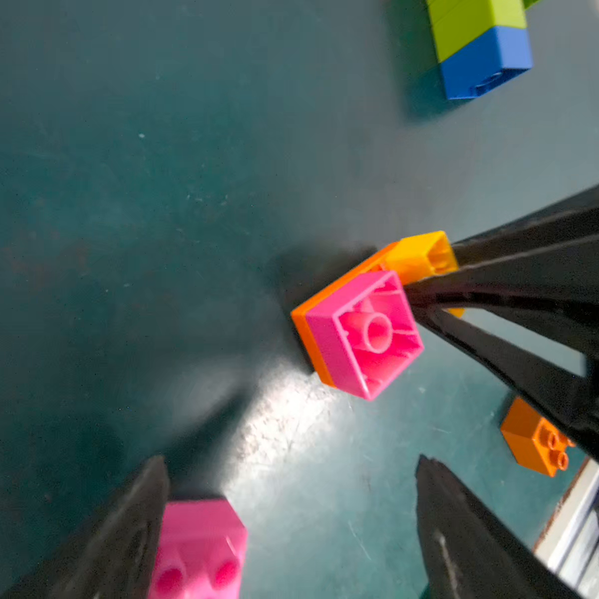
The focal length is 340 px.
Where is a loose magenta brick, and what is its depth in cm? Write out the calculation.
Pixel: (198, 549)
Opposite edges: (157, 549), (246, 549)
Size in the image = 246 - 157 = 89 px
True size ≈ 2.5 cm
Depth = focal length · true size / size in the image = 340 · 2.5 / 89 = 9.6 cm
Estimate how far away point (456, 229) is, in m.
0.183
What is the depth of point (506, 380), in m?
0.111
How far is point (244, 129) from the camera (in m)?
0.123
